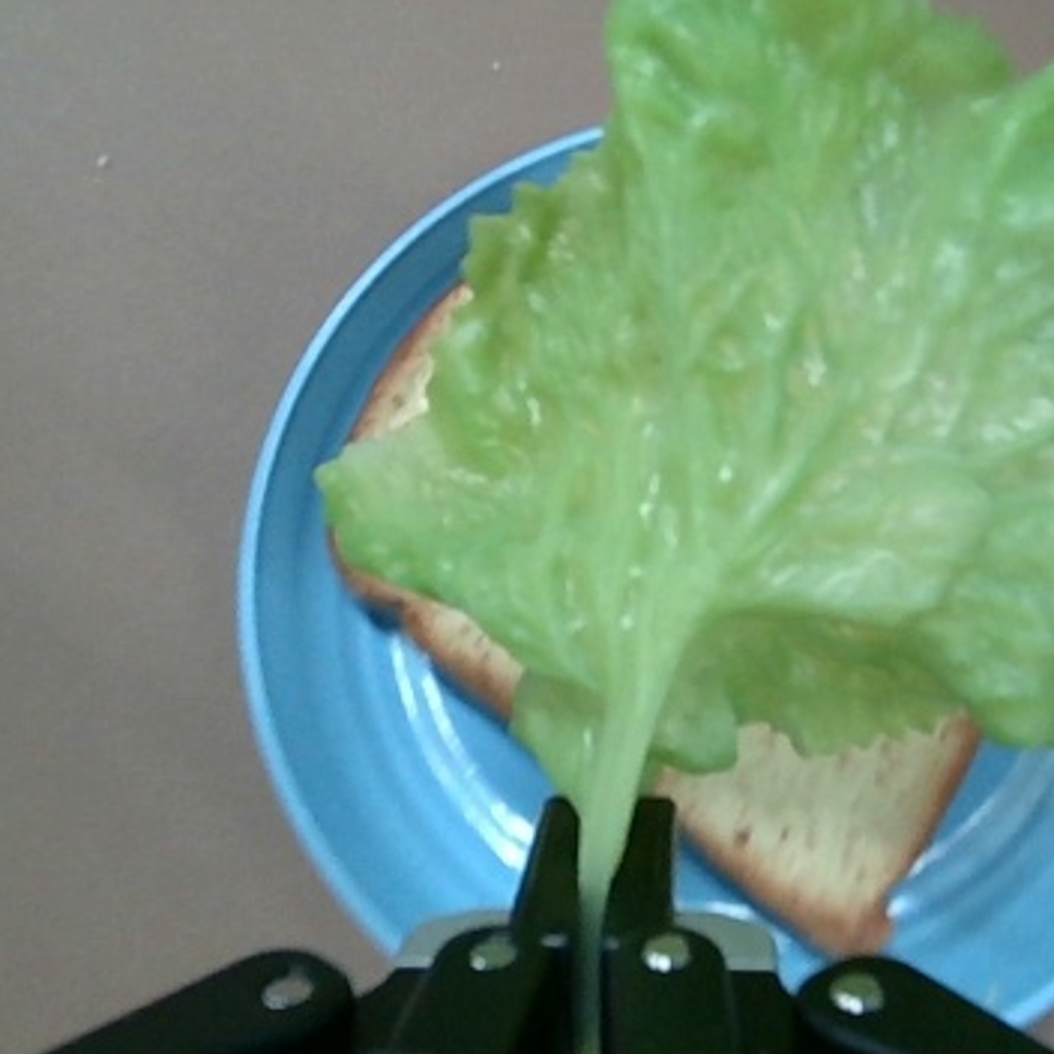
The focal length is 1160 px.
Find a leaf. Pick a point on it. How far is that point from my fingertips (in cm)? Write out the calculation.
Where the fingertips would meet: at (614, 873), depth: about 16.4 cm
Leaf: at (833, 447), depth: about 14.5 cm
Forward = object depth - fingertip depth = 14.5 - 16.4 = -1.9 cm
Right of the fingertips: about 2.9 cm
Down from the fingertips: about -6.0 cm
Straight-line distance = sqrt(forward^2 + right^2 + down^2) = sqrt((-1.9)^2 + 2.9^2 + (-6.0)^2) = 6.9 cm
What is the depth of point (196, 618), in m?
0.26
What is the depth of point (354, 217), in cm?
28.7
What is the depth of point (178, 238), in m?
0.29
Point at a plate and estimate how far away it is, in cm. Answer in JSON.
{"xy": [324, 624], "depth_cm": 23.9}
